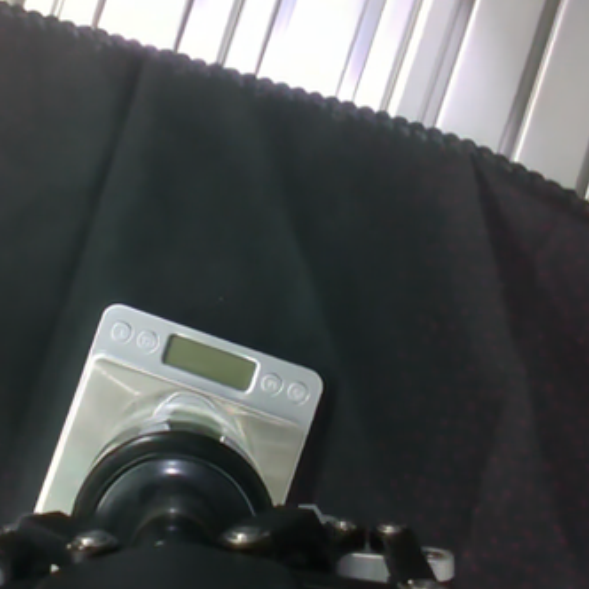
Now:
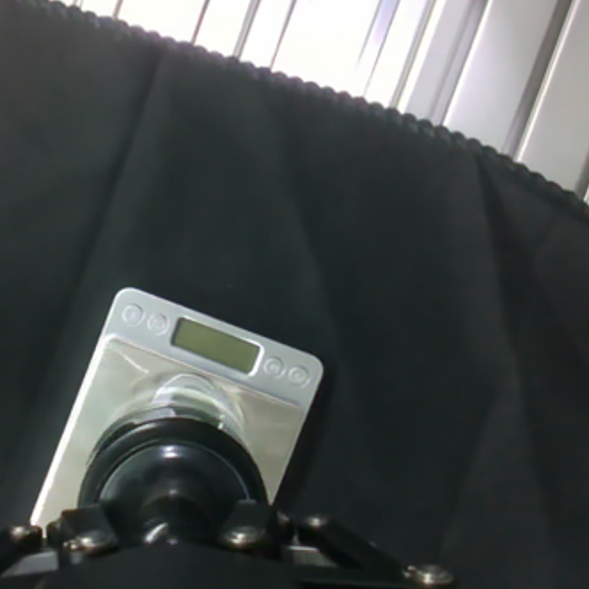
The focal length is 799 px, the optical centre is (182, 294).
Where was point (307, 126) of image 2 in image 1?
[296, 133]
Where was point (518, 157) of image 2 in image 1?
[515, 156]
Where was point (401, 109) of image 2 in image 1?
[392, 112]
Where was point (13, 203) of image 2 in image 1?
out of view
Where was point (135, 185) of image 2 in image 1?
[120, 198]
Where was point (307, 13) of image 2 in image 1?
[291, 19]
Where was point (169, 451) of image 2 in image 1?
[167, 467]
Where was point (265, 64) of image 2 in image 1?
[250, 71]
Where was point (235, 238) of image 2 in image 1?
[225, 250]
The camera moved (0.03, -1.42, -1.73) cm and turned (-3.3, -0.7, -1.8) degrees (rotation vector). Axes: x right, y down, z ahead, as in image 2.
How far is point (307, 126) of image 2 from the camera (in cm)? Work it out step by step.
In image 1: (296, 133)
Lens distortion: small
With the camera's turn undone = (296, 133) rotated by (3.3, 0.7, 1.8) degrees = (313, 88)
Parallax in y = 88 - 126 = -38 px
Pixels from centre = 88 - 294 = -206 px
Depth = (focal length * move down - pixels from centre * move ahead) / parallax = (799 * (-1.42) - (-206) * (-1.73)) / (-38) = (-1134.58 - 356.38) / (-38) = -1490.96 / (-38) = 39.2 cm
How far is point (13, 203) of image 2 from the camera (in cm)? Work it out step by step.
In image 1: out of view, so can't triangulate
Depth: about 39.2 cm
